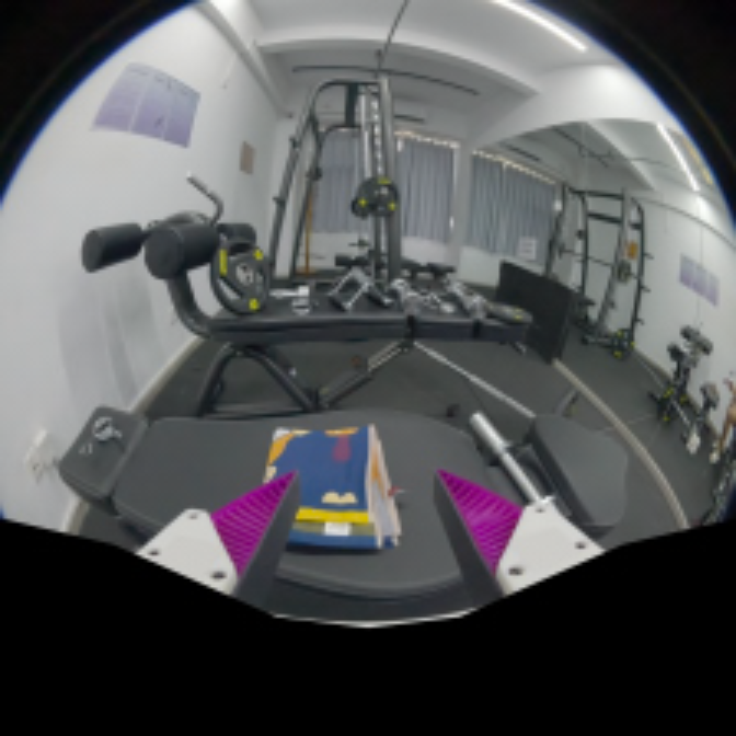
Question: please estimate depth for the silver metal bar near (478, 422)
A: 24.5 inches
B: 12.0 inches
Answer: A

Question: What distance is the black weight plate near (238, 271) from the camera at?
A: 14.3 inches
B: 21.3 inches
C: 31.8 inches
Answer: C

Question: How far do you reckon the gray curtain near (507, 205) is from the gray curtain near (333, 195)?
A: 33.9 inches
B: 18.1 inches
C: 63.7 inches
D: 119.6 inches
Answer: D

